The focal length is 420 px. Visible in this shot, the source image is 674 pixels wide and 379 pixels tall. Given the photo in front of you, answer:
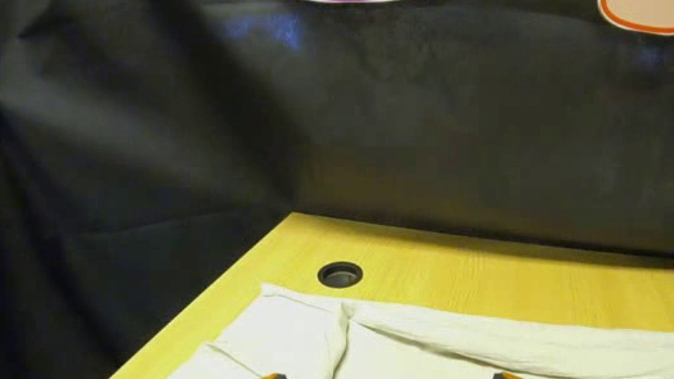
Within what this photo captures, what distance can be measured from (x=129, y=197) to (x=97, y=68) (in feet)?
0.723

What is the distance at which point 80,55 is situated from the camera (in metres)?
0.474

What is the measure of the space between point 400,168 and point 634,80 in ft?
0.934

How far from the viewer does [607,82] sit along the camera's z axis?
0.320 meters

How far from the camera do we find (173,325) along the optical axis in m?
0.398

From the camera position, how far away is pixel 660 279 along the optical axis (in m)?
0.376

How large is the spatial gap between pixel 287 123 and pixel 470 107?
22.2 cm

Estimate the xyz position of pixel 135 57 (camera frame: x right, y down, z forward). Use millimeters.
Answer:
(-280, -203, 488)

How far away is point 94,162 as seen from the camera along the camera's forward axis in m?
0.538

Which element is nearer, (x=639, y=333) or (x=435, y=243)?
(x=639, y=333)

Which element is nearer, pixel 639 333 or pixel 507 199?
pixel 639 333

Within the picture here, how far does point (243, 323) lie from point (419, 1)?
1.325 ft

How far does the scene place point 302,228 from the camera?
1.954 ft

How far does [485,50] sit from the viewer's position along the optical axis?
1.162ft

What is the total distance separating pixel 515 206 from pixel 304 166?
27.2cm

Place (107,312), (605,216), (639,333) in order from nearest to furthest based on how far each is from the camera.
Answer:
(639,333) → (605,216) → (107,312)

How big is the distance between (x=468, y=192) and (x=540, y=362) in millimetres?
238

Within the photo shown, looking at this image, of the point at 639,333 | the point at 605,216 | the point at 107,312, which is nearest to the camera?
the point at 639,333

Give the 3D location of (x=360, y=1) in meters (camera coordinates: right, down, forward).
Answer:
(0.018, -0.212, 0.371)

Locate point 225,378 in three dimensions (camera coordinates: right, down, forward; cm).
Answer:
(-10.6, 19.0, 32.7)

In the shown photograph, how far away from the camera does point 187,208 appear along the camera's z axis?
59.5 cm

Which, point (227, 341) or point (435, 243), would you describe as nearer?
point (227, 341)

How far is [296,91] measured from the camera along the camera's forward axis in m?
0.466
